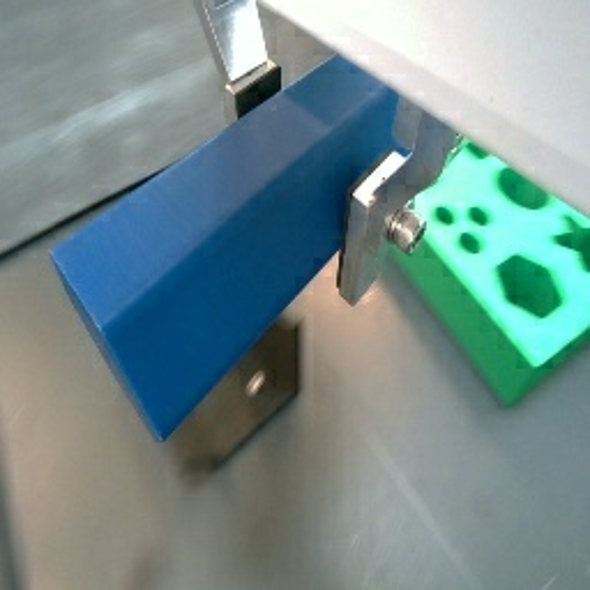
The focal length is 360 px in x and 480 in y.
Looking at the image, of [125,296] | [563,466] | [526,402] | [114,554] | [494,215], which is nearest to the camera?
[125,296]

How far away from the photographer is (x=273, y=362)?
311mm

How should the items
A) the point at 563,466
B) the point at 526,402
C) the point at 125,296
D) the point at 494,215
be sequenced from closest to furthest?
the point at 125,296, the point at 563,466, the point at 526,402, the point at 494,215

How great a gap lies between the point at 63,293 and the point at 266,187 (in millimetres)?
350

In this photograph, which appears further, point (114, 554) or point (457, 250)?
point (457, 250)

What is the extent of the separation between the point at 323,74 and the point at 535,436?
0.28 metres

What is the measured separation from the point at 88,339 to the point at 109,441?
0.09 metres

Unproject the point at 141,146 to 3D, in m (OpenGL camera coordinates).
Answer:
(-0.181, 0.137, -0.440)

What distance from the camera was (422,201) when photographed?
34.5 cm

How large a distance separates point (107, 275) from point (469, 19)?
0.08 metres

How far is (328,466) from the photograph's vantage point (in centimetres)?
27.5

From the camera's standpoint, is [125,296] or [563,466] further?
[563,466]

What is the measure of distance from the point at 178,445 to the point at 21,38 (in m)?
0.40

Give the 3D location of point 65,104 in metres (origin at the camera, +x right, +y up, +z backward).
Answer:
(-0.257, 0.165, -0.411)

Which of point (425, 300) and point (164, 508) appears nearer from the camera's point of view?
point (164, 508)

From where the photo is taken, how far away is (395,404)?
29.9 centimetres

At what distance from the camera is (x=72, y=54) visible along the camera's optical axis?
16.36 inches

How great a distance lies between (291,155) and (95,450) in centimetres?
27.0

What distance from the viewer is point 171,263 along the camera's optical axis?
8.3cm

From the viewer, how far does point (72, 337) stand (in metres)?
0.34

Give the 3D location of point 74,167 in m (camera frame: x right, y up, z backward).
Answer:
(-0.247, 0.111, -0.412)

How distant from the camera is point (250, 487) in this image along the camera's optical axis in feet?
0.89

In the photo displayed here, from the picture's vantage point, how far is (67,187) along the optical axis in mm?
409
